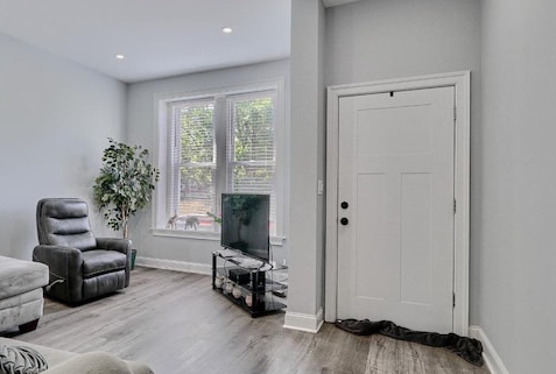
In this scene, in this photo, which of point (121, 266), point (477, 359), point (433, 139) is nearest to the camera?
point (477, 359)

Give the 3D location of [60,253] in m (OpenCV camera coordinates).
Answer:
(-1.98, 0.60, 2.82)

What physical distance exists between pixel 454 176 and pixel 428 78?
2.37 ft

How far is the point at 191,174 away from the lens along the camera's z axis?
14.2 ft

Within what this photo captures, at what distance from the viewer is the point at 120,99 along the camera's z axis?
445 cm

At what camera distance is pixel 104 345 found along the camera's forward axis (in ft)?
6.64

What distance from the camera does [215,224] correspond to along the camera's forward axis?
414 centimetres

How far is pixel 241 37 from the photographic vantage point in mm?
3243

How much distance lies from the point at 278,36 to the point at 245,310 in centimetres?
257

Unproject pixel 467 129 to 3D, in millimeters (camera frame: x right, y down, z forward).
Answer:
(1289, -389, 2412)

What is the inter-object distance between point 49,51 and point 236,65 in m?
2.06

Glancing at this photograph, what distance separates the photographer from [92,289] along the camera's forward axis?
287 centimetres

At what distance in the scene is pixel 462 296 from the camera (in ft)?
7.84

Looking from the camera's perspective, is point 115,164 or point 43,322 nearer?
point 43,322

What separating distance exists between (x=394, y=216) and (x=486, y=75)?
1.08m

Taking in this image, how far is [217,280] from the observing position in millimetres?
3589

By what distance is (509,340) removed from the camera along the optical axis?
5.73 feet

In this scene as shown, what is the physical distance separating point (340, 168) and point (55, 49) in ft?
10.7

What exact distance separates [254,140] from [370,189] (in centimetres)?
178

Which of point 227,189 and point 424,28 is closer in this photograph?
point 424,28

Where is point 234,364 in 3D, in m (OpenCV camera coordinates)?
(-0.25, 1.00, 1.84)

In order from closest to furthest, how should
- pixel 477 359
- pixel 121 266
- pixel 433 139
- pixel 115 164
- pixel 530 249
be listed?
1. pixel 530 249
2. pixel 477 359
3. pixel 433 139
4. pixel 121 266
5. pixel 115 164
